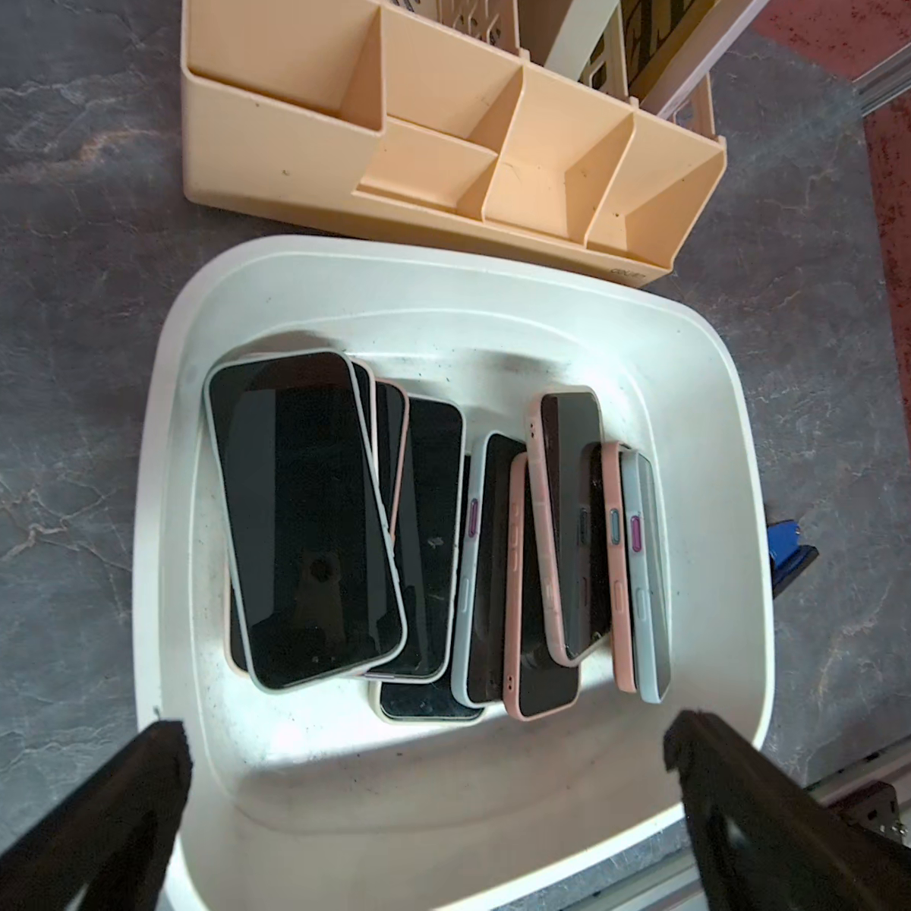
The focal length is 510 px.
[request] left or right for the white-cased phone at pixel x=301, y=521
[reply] left
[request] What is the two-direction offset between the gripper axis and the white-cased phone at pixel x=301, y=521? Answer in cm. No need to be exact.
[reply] left 6 cm, down 5 cm
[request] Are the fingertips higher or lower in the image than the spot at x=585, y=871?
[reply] higher
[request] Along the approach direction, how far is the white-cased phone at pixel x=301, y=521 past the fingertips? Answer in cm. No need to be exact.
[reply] approx. 15 cm
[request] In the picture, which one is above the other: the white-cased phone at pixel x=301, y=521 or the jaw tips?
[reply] the white-cased phone at pixel x=301, y=521
